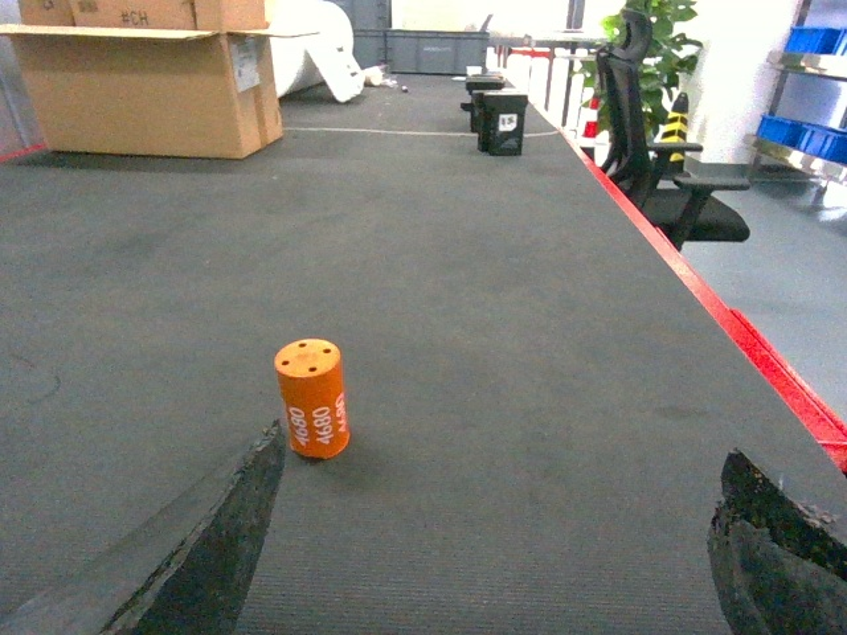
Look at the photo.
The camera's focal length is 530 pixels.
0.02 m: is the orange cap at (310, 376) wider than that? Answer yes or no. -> Yes
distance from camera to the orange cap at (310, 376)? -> The orange cap at (310, 376) sits 34.8 cm from the camera.
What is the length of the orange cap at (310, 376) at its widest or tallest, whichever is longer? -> The longest measurement of the orange cap at (310, 376) is around 8.7 cm.
